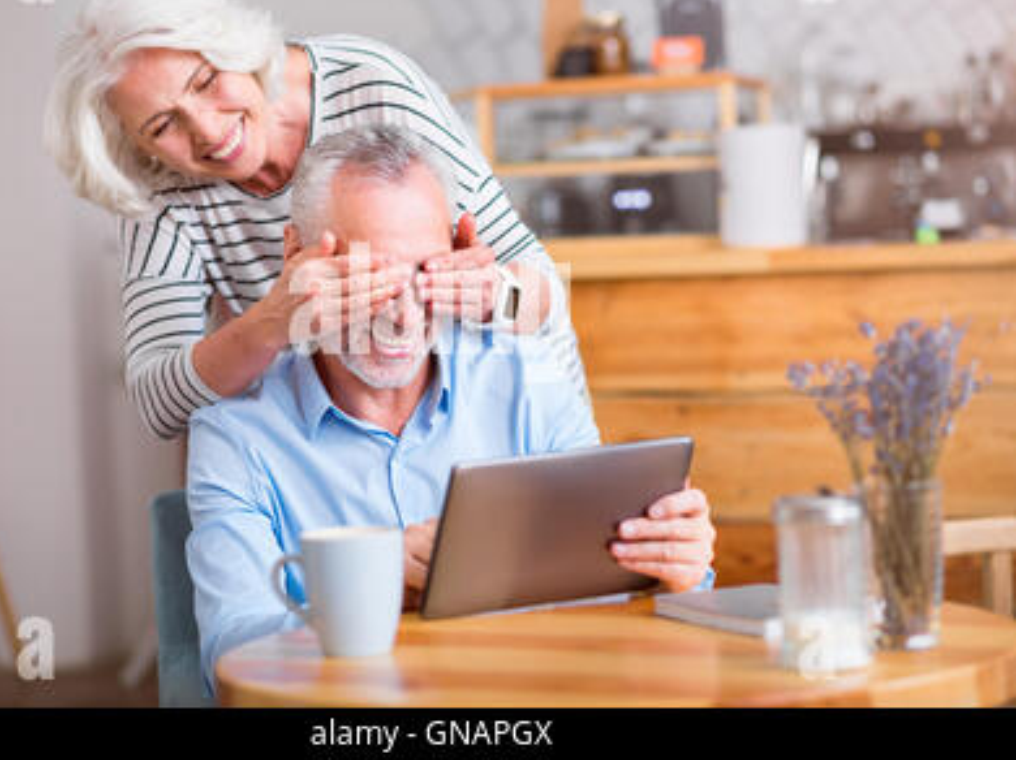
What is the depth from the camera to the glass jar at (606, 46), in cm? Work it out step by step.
Opposite edges: (603, 10), (616, 75)
Real size across the view ≈ 16.6 cm
Apparent size = √((616 − 603)² + (75 − 10)²) = 66 px
Focal length ≈ 1480 px
Depth = focal length × real size / apparent size = 1480 × 16.6 / 66 = 372.2 cm
